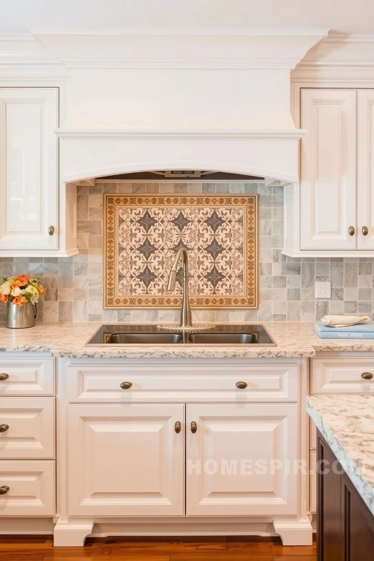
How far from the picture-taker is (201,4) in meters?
2.32

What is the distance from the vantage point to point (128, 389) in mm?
2498

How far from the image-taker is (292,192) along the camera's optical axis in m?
2.86

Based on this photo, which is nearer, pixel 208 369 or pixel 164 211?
pixel 208 369

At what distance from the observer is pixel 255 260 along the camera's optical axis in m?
3.13

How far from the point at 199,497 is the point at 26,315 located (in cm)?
126

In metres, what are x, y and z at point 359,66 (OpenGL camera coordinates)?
(0.85, 1.05, -2.76)

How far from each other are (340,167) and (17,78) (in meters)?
1.65

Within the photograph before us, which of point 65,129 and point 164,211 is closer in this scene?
point 65,129

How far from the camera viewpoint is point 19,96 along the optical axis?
2.75 metres

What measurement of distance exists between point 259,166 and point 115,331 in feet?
3.66

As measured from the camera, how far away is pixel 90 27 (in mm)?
2562

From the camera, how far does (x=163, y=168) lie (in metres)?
2.65

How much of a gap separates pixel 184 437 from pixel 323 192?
1368 mm

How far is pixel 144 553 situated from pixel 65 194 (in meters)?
1.71

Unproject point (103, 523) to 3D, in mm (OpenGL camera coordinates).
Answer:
(-388, -1125, -2598)

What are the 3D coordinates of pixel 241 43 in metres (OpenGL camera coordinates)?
(0.26, 1.11, -2.63)

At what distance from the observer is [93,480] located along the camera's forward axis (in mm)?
2521

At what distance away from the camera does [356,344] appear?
2.55 meters

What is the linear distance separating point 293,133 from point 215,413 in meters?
1.33
